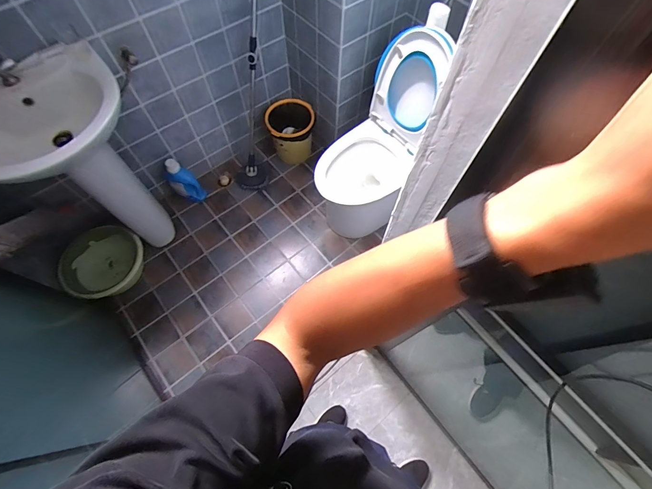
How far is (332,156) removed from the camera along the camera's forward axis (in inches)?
56.59

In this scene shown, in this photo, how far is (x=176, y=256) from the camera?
5.359ft

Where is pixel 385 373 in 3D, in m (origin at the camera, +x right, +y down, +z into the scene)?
(0.258, 0.555, 1.409)

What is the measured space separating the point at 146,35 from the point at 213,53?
0.29 meters

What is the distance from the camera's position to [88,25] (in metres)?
1.11

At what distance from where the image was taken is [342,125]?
1.69 metres

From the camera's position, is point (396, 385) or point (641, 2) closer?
point (641, 2)

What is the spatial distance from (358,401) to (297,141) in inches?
52.55

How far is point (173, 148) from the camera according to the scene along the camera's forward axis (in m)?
1.64

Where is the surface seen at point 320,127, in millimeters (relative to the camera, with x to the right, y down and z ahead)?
(-34, -653, 1805)

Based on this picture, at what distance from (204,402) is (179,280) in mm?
1511

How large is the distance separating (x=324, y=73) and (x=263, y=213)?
0.75m

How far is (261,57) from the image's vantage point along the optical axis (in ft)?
5.04

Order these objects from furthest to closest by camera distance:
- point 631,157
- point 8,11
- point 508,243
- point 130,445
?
point 8,11 > point 130,445 > point 508,243 > point 631,157

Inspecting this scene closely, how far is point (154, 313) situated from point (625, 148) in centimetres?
172.5

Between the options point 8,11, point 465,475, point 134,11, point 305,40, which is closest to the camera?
point 8,11

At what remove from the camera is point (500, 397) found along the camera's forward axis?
135.0cm

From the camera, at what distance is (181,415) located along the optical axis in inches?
8.68

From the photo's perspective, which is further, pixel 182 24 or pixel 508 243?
pixel 182 24

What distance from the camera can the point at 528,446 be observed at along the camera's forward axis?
4.191 ft

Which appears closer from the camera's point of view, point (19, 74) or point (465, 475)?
point (19, 74)

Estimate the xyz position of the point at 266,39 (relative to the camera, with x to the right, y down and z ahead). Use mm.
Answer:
(-272, -928, 1466)

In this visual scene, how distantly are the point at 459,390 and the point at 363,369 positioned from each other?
0.41 meters
